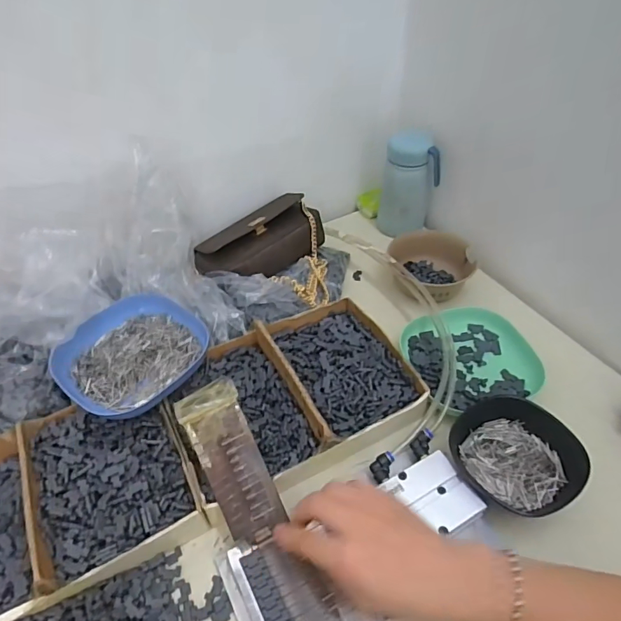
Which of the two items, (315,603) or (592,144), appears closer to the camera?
(315,603)

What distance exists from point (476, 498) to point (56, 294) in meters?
0.469

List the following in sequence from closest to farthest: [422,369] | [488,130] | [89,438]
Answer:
1. [89,438]
2. [422,369]
3. [488,130]

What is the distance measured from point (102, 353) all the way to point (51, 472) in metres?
0.128

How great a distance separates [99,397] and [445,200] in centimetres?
55.6

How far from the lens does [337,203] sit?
0.747 metres

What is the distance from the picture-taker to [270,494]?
0.395 metres

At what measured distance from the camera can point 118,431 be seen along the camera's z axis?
1.456 feet

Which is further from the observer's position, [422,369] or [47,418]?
[422,369]

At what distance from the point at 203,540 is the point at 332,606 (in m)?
0.127

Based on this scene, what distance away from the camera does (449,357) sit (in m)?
0.477

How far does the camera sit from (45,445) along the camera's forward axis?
1.409 feet

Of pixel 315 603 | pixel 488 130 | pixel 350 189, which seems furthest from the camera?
pixel 350 189

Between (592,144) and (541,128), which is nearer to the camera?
(592,144)

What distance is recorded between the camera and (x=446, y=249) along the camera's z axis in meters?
0.623

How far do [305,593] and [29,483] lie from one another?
9.77 inches

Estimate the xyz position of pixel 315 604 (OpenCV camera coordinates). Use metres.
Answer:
(0.004, 0.227, 0.354)

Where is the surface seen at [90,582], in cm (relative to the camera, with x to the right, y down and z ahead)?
(-17.5, 21.7, 36.6)

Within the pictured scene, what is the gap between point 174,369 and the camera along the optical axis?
18.85 inches

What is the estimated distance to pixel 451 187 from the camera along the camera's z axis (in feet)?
2.301

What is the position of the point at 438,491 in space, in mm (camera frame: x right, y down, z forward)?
(111, 158, 400)

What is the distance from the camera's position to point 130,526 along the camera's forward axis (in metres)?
0.380

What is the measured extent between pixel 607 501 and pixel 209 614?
0.376 meters
